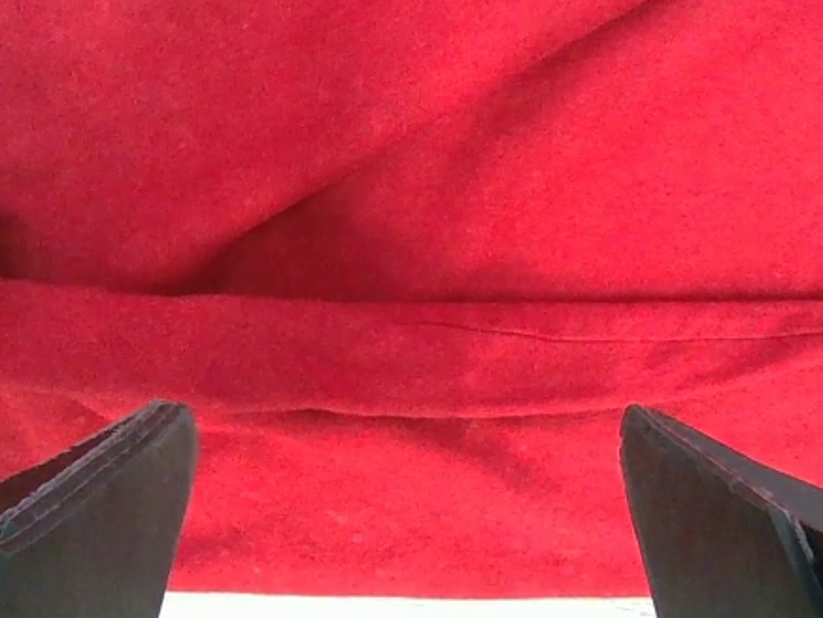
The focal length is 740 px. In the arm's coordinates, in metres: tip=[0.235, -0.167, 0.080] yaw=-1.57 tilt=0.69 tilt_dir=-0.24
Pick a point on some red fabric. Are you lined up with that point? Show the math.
Red fabric: at (414, 176)
Spot straight below the gripper: (373, 370)
Gap right in the image ≈ 0.014 m
Gap up in the image ≈ 0.049 m
Image right, in the arm's axes = (cos(yaw), sin(yaw)) = (cos(-1.57), sin(-1.57)) = (0.001, -1.000)
Image up, in the arm's axes = (-sin(yaw), cos(yaw)) = (1.000, 0.001)
Move = gap right · image right + gap up · image up = 0.014 · (0.001, -1.000) + 0.049 · (1.000, 0.001) = (0.049, -0.014) m
Goal = tip + move = (0.235, -0.167) + (0.049, -0.014) = (0.284, -0.181) m
Distance to move = √(0.049² + (-0.014)²) = 0.051 m
Lined up (within 0.02 m)? 0.051 ≥ 0.02, so no
